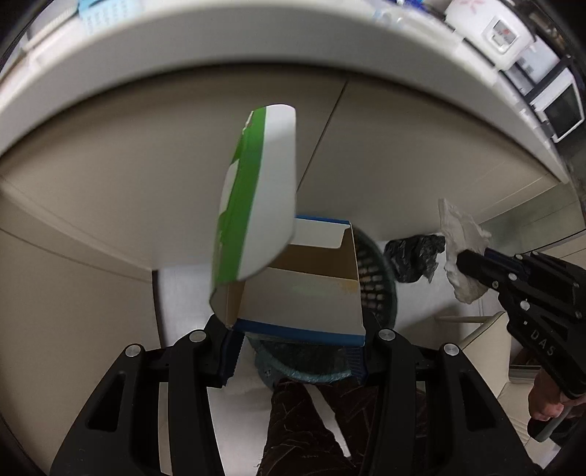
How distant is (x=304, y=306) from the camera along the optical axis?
70 mm

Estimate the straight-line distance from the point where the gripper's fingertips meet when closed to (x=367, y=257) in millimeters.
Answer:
325

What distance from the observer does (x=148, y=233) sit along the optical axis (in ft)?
1.186

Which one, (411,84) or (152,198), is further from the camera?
(152,198)

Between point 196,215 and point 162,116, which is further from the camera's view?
point 196,215

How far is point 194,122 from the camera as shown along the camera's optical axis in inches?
6.01

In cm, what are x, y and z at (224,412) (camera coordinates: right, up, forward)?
(-26.7, -69.0, 68.5)

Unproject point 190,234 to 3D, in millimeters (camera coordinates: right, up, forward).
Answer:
(-199, 12, 416)

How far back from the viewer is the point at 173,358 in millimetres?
61

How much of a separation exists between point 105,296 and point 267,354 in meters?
0.408

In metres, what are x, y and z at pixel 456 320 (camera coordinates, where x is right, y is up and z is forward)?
(0.795, -0.386, 0.820)

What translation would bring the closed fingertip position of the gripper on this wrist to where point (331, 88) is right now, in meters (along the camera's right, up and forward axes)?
(0.031, 0.153, 0.013)

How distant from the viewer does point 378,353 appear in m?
0.071

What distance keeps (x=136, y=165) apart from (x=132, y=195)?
6.8 centimetres

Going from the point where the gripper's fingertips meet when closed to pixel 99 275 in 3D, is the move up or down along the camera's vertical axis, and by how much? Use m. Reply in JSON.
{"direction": "down", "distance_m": 0.044}

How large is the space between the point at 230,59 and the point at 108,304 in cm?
55.3

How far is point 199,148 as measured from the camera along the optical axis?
0.188 m

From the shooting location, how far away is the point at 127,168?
0.177m

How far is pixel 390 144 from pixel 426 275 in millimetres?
809

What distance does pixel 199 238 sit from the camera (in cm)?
44.8

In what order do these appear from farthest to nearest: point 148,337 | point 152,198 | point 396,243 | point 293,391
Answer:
1. point 396,243
2. point 293,391
3. point 148,337
4. point 152,198

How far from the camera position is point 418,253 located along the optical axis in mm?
845

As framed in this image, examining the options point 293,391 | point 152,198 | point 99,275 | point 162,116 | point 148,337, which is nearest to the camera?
point 162,116

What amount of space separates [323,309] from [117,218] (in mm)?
349

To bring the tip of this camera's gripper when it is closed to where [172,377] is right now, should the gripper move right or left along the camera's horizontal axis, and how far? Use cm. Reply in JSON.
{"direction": "left", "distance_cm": 3.6}

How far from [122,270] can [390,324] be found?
0.651 meters

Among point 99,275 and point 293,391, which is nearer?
point 99,275
